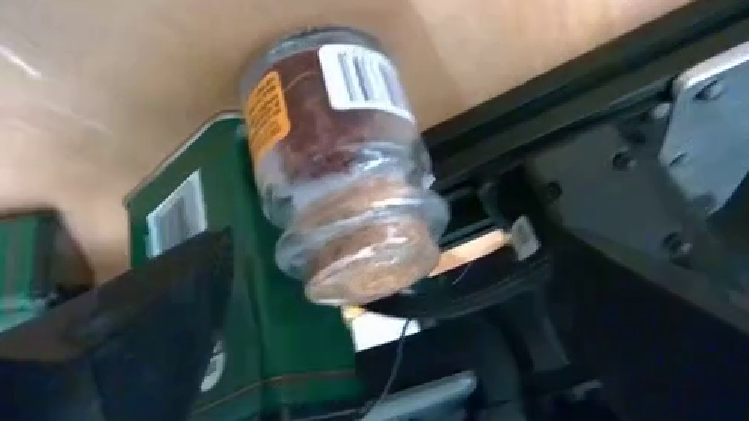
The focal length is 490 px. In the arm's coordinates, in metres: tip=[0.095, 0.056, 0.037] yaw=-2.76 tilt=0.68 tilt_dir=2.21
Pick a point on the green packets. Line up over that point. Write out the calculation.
Green packets: pixel (272, 323)
Where the gripper would land: (400, 248)
Offset right in the image: about -0.031 m
Offset up in the image: about -0.010 m
Image right, in the arm's axes = (cos(yaw), sin(yaw)) = (cos(-2.76), sin(-2.76)) = (-0.928, -0.372)
Image up, in the arm's axes = (-sin(yaw), cos(yaw)) = (0.372, -0.928)
Move = offset right * image right + offset up * image up = -0.031 * (-0.928, -0.372) + (-0.010) * (0.372, -0.928) = (0.025, 0.021) m
Goal = tip + move = (0.095, 0.056) + (0.025, 0.021) = (0.120, 0.077) m
Distance to move = sqrt(0.025^2 + 0.021^2) = 0.033 m
Already lined up (within 0.02 m)? 0.033 >= 0.02, so no
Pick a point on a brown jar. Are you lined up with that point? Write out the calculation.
Brown jar: pixel (342, 165)
Where the gripper would land: (400, 248)
Offset right in the image: about -0.010 m
Offset up in the image: about 0.015 m
Image right, in the arm's axes = (cos(yaw), sin(yaw)) = (cos(-2.76), sin(-2.76)) = (-0.928, -0.372)
Image up, in the arm's axes = (-sin(yaw), cos(yaw)) = (0.372, -0.928)
Move = offset right * image right + offset up * image up = -0.010 * (-0.928, -0.372) + 0.015 * (0.372, -0.928) = (0.015, -0.010) m
Goal = tip + move = (0.095, 0.056) + (0.015, -0.010) = (0.110, 0.046) m
Distance to move = sqrt(0.015^2 + (-0.010)^2) = 0.018 m
Lined up (within 0.02 m)? 0.018 < 0.02, so yes
